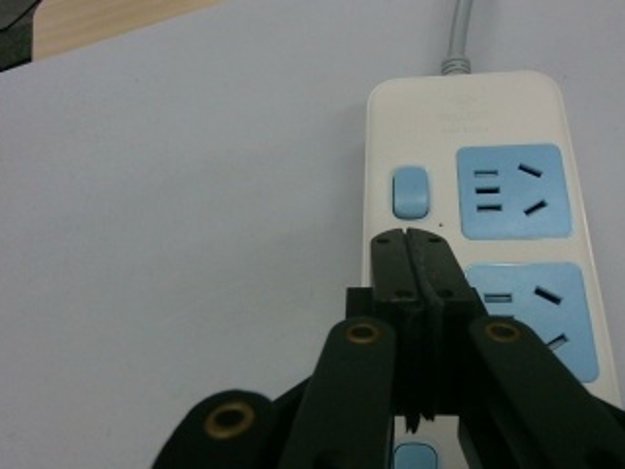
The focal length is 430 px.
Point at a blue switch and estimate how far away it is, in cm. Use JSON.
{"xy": [409, 174], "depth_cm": 14.1}
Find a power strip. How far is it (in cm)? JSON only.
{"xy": [473, 174], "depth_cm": 14.0}
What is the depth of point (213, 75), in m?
0.21
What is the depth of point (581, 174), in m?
0.17
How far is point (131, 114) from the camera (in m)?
0.21
